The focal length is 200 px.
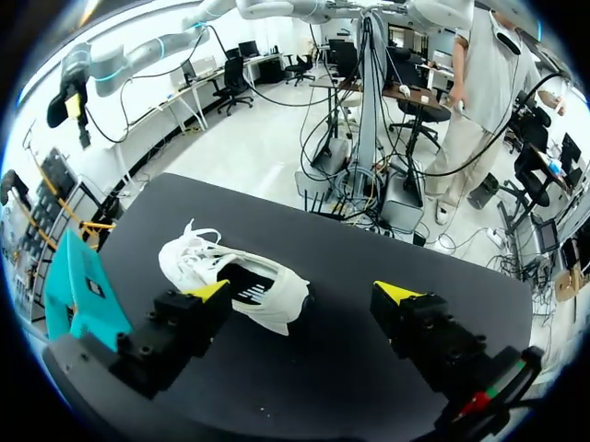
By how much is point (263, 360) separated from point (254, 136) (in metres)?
2.276

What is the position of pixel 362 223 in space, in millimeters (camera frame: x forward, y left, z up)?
(1092, -354, -50)

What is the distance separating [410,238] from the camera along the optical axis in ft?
3.265

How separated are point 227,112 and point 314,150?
241.6 cm

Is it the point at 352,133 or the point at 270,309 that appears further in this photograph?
the point at 352,133

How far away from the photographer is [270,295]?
183mm

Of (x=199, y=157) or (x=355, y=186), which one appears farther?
(x=199, y=157)

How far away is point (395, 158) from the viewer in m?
1.056

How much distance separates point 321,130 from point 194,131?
210.2cm

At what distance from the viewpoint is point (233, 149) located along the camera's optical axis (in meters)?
2.002

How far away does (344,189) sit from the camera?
1187 millimetres

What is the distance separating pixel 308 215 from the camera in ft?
1.223

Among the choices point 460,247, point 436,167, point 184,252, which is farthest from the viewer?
point 460,247

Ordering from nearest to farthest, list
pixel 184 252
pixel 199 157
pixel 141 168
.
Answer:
pixel 184 252
pixel 199 157
pixel 141 168

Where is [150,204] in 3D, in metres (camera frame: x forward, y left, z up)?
(0.460, 0.460, 0.030)

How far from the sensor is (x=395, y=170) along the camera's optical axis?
1.039 metres

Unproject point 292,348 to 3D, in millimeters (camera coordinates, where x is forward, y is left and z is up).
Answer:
(228, 13, -191)

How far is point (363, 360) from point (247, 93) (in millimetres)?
4357

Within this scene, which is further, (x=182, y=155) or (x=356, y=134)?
(x=182, y=155)

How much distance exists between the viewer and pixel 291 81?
3.726m

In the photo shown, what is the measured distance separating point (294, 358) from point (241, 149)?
6.847 ft

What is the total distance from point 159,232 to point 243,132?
219.9 cm

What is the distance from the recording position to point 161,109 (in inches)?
70.90
